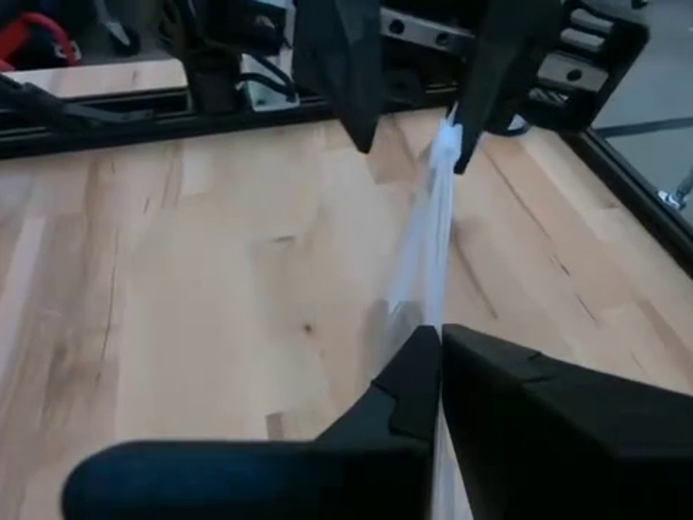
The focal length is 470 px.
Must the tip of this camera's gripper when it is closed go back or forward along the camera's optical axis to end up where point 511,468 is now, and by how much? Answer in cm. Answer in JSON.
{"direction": "back", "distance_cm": 4.8}

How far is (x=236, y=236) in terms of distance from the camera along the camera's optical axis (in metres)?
0.408

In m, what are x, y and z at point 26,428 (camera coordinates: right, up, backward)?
(-0.193, -0.102, -0.300)

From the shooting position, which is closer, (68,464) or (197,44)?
(68,464)

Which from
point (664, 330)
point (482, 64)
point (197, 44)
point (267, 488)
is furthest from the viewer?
point (197, 44)

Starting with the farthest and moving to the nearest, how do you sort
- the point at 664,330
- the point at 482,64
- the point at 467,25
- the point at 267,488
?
1. the point at 664,330
2. the point at 467,25
3. the point at 482,64
4. the point at 267,488

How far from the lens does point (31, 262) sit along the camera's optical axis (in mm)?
392

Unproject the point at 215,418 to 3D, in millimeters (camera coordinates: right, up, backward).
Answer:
(-81, -99, -300)

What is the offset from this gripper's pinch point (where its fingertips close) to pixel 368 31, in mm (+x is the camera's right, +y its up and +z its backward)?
(-13, 94, -46)

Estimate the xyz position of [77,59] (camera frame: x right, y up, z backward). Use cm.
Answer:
(-107.9, 80.6, -198.3)

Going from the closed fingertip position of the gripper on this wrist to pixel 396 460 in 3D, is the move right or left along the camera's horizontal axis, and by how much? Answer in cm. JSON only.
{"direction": "left", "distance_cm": 1.7}

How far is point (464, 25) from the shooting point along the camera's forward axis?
0.189 m

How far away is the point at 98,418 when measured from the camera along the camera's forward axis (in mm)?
303

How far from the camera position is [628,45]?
18.3 cm

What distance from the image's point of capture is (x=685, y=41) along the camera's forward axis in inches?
95.95

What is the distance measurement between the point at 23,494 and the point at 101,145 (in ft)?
1.104

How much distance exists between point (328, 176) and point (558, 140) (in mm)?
262

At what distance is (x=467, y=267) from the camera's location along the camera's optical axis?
379mm

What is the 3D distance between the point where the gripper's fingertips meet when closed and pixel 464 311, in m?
0.253

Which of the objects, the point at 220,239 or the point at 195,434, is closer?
the point at 195,434

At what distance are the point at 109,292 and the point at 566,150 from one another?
0.460m

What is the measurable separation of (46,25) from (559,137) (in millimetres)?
1905

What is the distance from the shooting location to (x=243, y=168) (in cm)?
47.1

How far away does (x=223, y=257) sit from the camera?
391 millimetres

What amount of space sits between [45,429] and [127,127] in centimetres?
30.8

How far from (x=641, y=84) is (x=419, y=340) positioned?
102.17 inches

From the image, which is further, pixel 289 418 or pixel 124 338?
pixel 124 338
